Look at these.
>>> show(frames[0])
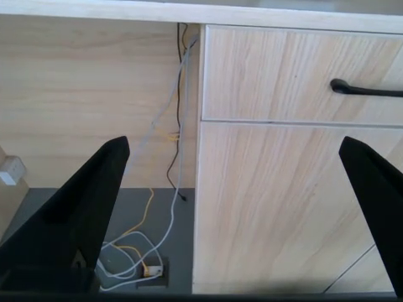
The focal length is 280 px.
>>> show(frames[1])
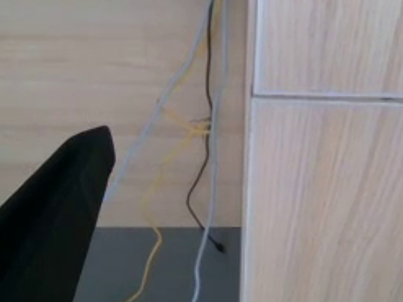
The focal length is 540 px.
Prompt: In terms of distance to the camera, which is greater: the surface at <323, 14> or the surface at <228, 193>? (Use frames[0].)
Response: the surface at <228, 193>

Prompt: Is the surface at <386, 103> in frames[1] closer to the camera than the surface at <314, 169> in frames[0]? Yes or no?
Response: yes

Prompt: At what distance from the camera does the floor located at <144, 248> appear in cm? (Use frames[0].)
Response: 107.6 cm

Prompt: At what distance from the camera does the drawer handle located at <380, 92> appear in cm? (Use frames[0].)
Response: 32.4 cm

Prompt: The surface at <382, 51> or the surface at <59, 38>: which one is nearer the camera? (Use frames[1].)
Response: the surface at <382, 51>

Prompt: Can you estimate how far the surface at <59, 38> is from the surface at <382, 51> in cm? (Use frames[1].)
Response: 70.5 cm

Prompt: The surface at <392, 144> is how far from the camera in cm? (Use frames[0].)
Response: 39.5 cm

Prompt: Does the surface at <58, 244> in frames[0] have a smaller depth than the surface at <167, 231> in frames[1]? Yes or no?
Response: yes

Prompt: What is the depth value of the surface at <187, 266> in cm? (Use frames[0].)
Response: 103.8 cm

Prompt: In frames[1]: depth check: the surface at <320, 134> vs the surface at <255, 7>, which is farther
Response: the surface at <320, 134>

